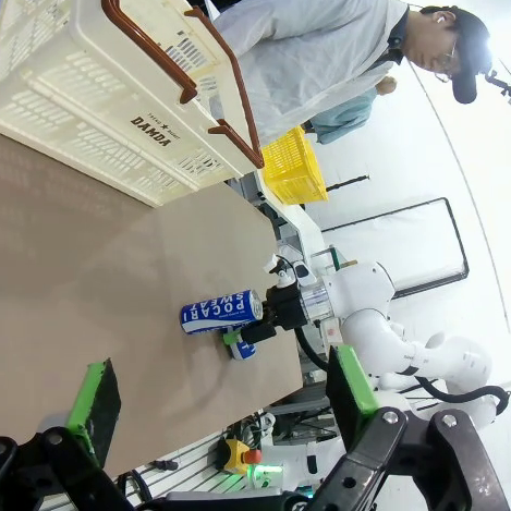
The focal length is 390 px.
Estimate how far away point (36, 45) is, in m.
0.324
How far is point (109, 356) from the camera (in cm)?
48.6
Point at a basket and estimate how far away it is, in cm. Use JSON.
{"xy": [101, 77], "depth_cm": 35.6}
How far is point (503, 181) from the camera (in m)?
2.893
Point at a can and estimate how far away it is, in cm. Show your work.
Position in the image: (239, 309)
Edges: (181, 323), (260, 304)
Apparent size = sqrt((260 - 181)^2 + (323 - 304)^2) = 81 px
Real size ≈ 13.8 cm
Distance = focal length * real size / apparent size = 390 * 13.8 / 81 = 66.4 cm
